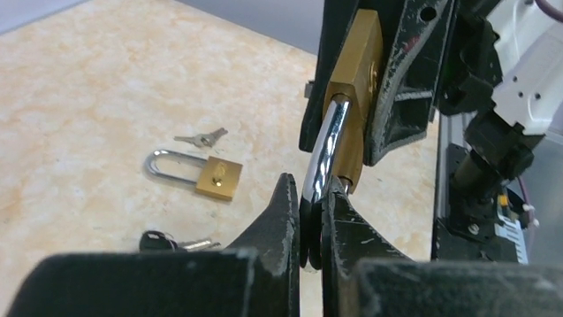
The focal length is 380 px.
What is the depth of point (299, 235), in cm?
8.8
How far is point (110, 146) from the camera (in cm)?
47.7
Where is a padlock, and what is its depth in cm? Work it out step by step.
Pixel: (217, 181)
Edges: (145, 159), (237, 183)
Apparent span = sqrt((237 - 145)**2 + (183 - 159)**2) = 95 px
Actual span ~ 11.8 cm
Depth = focal length * actual span / apparent span = 380 * 11.8 / 95 = 47.2 cm
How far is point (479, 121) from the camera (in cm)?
51.0
